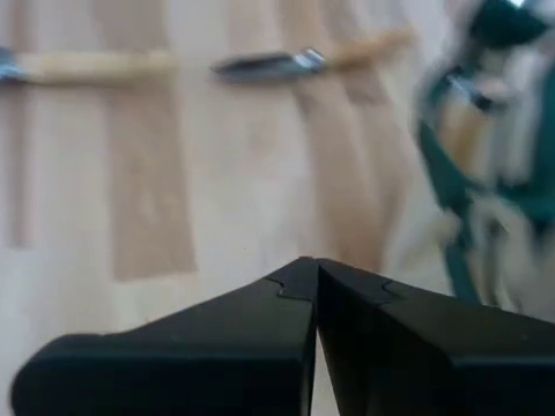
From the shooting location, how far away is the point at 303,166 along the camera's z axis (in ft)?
0.875

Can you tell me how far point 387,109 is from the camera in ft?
0.996

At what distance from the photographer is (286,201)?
0.833ft

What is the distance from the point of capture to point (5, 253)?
20.4 centimetres

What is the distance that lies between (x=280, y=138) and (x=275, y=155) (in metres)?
0.015

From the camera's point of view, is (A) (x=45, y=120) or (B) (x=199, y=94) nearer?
(A) (x=45, y=120)

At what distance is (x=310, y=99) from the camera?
0.289 meters

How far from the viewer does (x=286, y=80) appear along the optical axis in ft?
0.954

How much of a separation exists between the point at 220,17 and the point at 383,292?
0.959ft

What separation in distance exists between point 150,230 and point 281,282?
0.562 feet

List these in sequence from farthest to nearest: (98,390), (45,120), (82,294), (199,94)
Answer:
(199,94) → (45,120) → (82,294) → (98,390)

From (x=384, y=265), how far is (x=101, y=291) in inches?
6.93

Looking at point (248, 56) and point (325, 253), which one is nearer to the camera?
point (325, 253)

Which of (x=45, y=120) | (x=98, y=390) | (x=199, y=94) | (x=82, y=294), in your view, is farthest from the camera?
(x=199, y=94)

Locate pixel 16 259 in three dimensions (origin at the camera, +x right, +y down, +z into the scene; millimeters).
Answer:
(-142, 28, 204)

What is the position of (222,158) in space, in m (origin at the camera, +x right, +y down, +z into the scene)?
(-0.037, -0.033, 0.255)

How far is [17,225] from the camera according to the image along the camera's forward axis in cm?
21.1

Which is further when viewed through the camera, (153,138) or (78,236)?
(153,138)

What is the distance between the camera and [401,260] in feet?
0.842

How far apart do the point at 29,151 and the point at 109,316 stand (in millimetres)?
112

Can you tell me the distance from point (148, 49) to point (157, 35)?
15mm

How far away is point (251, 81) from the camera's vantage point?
0.283 metres

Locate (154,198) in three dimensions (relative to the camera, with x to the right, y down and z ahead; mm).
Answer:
(-76, -6, 234)
